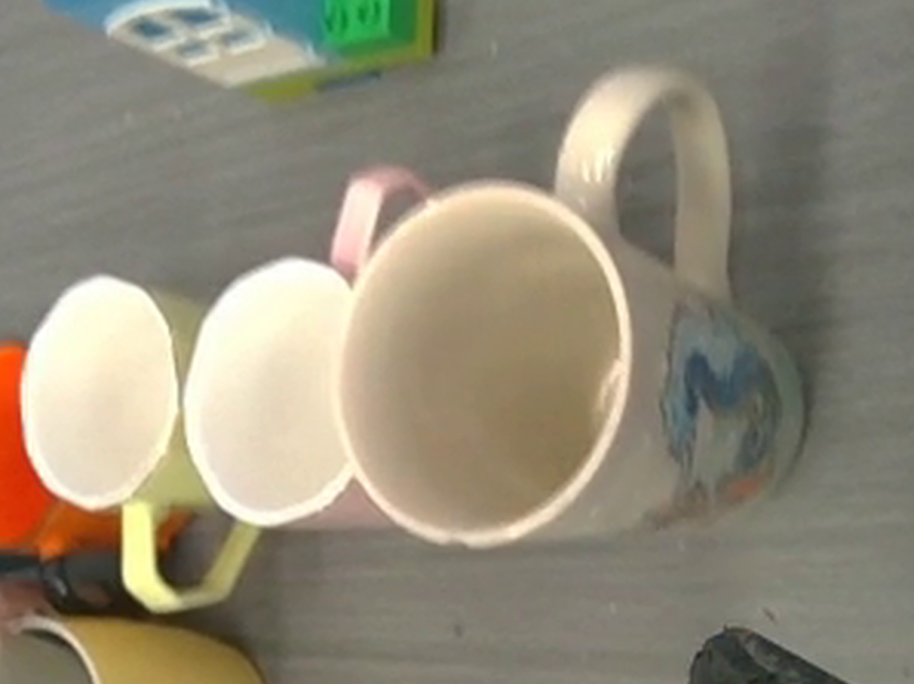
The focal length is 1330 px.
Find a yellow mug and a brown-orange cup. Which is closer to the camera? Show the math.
Yellow mug: pixel (108, 351), depth ≈ 47.6 cm
Brown-orange cup: pixel (19, 519), depth ≈ 55.3 cm
Compare the depths: 47.6 < 55.3
Closer: yellow mug
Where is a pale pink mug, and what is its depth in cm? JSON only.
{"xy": [262, 366], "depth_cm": 43.5}
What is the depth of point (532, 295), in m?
0.387
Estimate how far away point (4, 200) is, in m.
0.701
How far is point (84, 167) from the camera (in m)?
0.660
